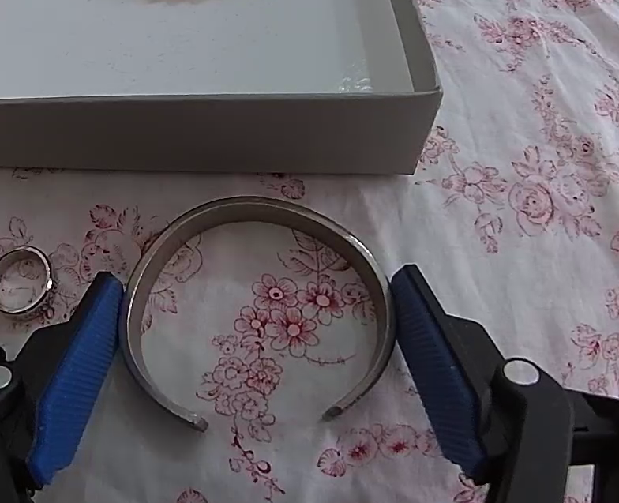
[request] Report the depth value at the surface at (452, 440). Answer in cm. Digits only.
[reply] 8.3
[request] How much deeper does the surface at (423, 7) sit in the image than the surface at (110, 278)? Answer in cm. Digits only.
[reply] 8.0
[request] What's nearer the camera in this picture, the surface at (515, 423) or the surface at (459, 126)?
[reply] surface at (515, 423)
